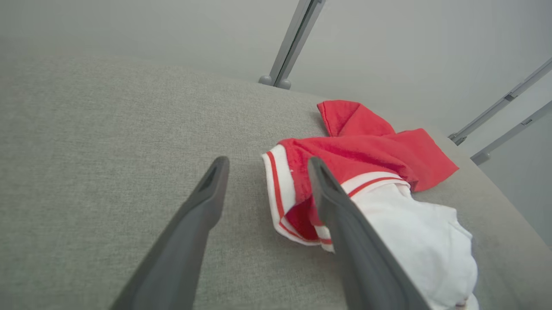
- Less than 230 mm between the lens and pixel (290, 190)?
Options: Yes | No
- Yes
- Distance of pixel (190, 94) from the lens?
Options: 155 mm | 476 mm | 272 mm
- 272 mm
- Checking: how far is pixel (469, 124) from my camera right now?
Options: 709 mm | 1025 mm | 491 mm
- 1025 mm
- Give the depth of pixel (80, 276) relative to the camera.
Options: 120 mm | 74 mm | 45 mm
- 120 mm
- Quick one: depth of pixel (143, 202)?
Options: 160 mm | 64 mm | 101 mm
- 160 mm
- What distance is pixel (367, 51) from the camera at?
Options: 1431 mm | 299 mm | 654 mm | 3130 mm
- 654 mm
